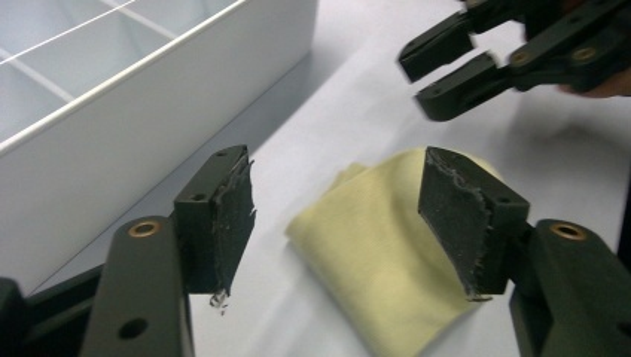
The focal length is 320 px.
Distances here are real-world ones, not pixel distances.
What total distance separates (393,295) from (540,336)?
8.4 cm

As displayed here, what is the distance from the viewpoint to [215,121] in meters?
0.20

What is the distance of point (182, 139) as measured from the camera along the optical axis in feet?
0.59

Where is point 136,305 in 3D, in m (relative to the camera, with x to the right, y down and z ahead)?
(-0.030, 0.021, 0.053)

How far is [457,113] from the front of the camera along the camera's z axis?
0.554ft

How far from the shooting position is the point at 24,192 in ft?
0.39

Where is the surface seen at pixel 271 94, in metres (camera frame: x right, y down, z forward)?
(-0.032, -0.062, 0.235)

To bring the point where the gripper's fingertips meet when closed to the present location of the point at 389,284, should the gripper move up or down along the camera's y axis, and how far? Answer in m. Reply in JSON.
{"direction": "down", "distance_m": 0.046}

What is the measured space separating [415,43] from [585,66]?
83mm

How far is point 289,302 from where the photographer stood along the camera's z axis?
0.16 m

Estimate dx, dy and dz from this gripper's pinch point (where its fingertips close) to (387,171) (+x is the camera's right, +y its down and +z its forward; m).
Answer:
(0.028, -0.006, 0.058)

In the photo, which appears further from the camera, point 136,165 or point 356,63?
point 356,63

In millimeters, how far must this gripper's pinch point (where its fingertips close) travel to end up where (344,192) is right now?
52

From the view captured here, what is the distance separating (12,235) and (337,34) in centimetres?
25.5

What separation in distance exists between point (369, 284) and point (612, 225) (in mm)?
168

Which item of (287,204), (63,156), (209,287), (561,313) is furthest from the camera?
(287,204)

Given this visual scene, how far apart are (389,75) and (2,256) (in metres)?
0.25

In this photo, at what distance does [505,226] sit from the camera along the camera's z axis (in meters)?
0.07

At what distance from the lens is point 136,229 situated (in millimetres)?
72

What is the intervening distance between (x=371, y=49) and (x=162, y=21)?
0.16 m

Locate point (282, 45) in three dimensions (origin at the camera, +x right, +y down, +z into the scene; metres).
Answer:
(-0.023, -0.089, 0.215)

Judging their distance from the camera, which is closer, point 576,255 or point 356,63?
point 576,255

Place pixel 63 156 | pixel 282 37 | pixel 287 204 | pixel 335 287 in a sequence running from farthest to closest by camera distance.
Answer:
pixel 282 37, pixel 287 204, pixel 335 287, pixel 63 156

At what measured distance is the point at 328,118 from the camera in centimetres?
22.7

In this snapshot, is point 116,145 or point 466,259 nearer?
point 466,259

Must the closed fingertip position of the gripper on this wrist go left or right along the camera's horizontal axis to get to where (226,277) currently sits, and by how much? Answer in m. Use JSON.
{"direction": "left", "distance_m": 0.033}

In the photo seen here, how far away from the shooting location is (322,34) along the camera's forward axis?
27.9 centimetres
